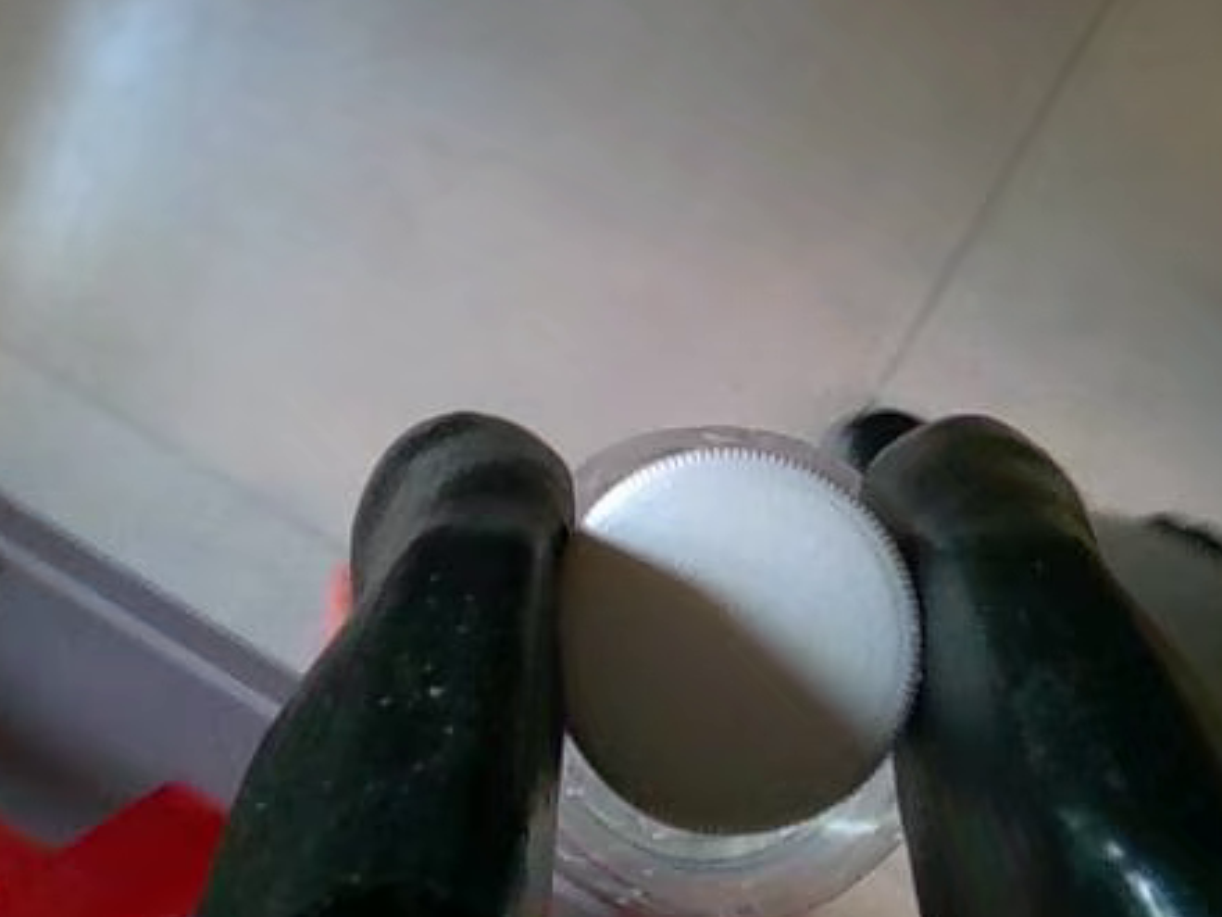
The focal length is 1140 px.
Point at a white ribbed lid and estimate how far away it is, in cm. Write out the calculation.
Location: (737, 598)
Edge pixels: (740, 448), (740, 829)
Size in the image = 829 - 448 = 381 px
Real size: about 2.7 cm
Distance from the camera = focal length * real size / size in the image = 1140 * 2.7 / 381 = 8.1 cm
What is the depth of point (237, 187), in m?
0.665
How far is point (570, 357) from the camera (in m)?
0.640
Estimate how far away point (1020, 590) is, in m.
0.072
